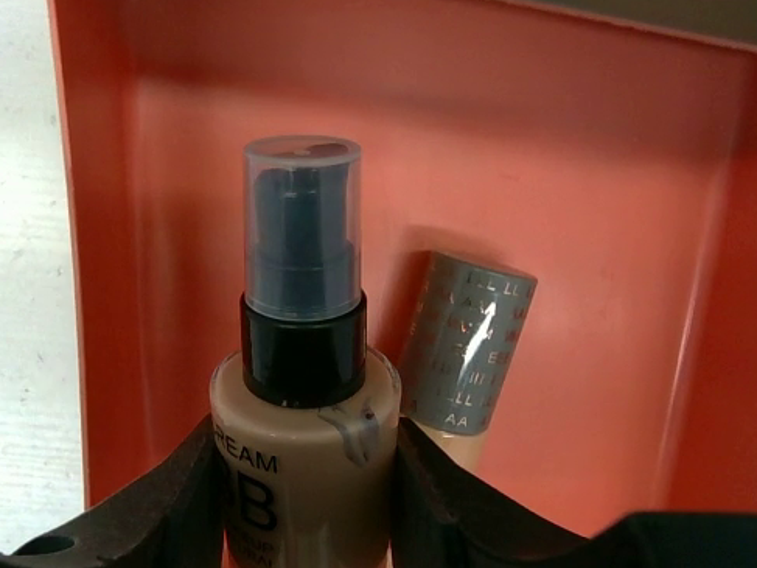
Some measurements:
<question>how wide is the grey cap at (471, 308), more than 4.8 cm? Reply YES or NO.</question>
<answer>NO.</answer>
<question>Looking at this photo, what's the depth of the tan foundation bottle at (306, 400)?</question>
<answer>Approx. 10.6 cm.</answer>
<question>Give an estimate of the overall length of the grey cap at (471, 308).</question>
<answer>Approx. 4.6 cm.</answer>
